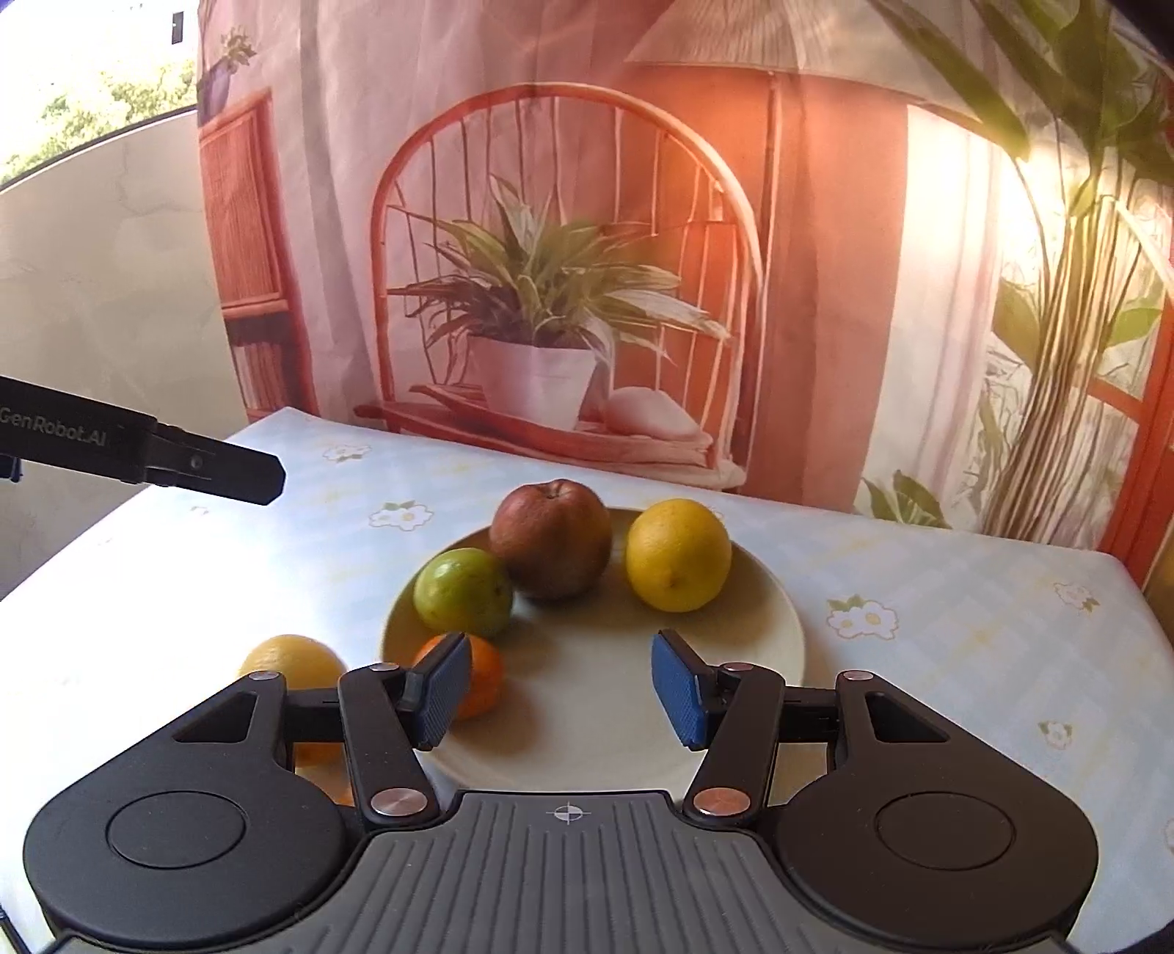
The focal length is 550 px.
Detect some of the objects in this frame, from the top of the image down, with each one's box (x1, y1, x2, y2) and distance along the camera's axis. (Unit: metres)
- brown red apple: [489, 479, 612, 600]; 0.267 m
- yellow fruit: [625, 499, 732, 613]; 0.257 m
- white plate: [382, 509, 804, 798]; 0.233 m
- green fruit: [413, 547, 514, 637]; 0.248 m
- orange fruit: [412, 634, 504, 721]; 0.218 m
- yellow fruit: [238, 635, 346, 765]; 0.197 m

